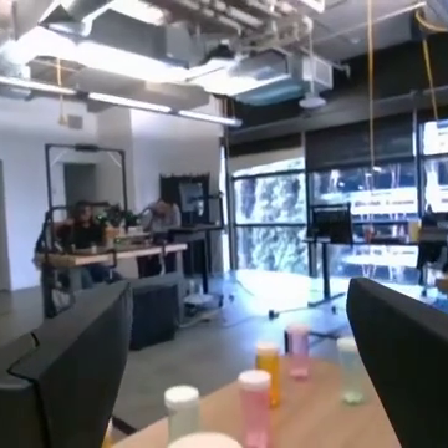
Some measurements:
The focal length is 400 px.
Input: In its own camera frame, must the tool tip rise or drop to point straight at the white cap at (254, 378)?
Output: down
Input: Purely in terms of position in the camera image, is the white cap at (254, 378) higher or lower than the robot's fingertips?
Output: Lower
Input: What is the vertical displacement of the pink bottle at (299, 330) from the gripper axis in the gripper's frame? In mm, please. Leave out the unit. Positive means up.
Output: -223
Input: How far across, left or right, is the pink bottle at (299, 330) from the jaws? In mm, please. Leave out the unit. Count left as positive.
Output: -104
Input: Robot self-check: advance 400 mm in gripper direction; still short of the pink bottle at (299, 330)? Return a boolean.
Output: False
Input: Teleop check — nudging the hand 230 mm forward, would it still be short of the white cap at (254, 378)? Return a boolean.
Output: False
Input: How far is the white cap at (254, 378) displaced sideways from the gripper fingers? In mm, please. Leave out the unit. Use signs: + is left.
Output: -33
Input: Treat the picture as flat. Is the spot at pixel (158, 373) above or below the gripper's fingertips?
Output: Below
